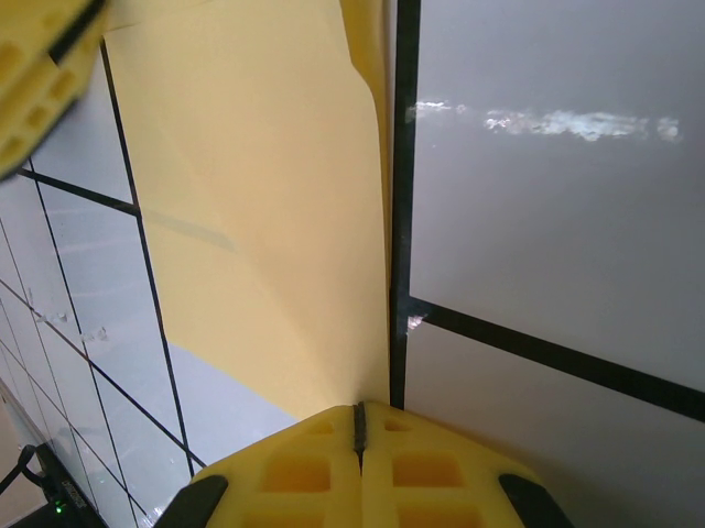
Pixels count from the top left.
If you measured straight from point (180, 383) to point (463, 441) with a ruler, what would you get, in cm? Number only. 12.0
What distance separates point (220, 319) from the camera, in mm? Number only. 124
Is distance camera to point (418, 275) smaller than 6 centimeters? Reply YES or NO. NO
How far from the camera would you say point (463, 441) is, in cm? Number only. 7.2
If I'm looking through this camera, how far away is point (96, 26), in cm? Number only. 11.2
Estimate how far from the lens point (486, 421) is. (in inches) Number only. 2.9
